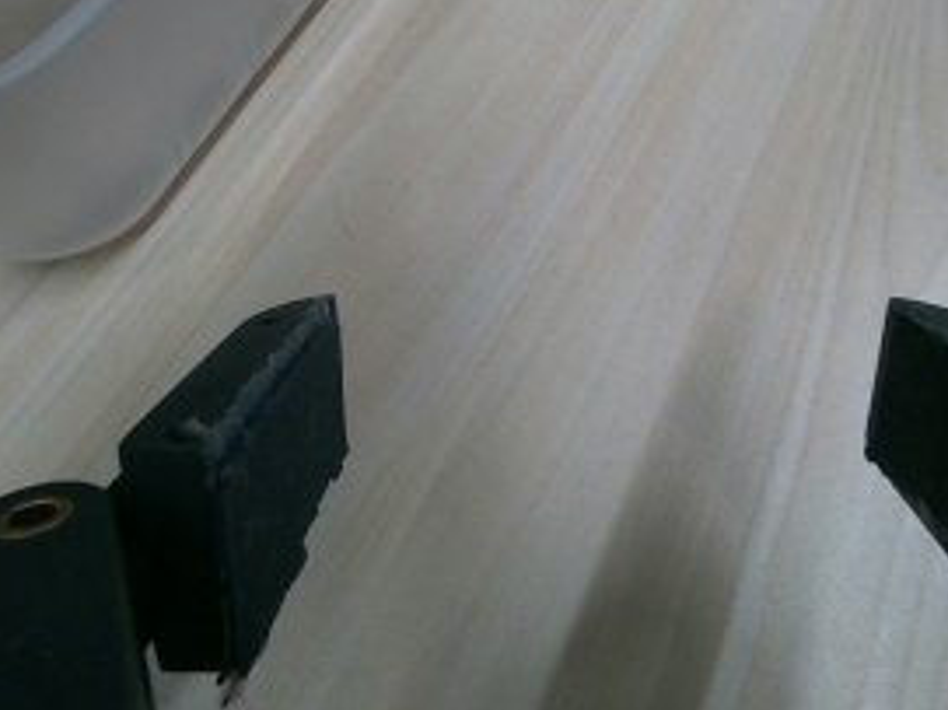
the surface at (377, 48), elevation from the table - 0.0 inches
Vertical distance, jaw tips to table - 1.1 inches
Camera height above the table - 5.1 inches
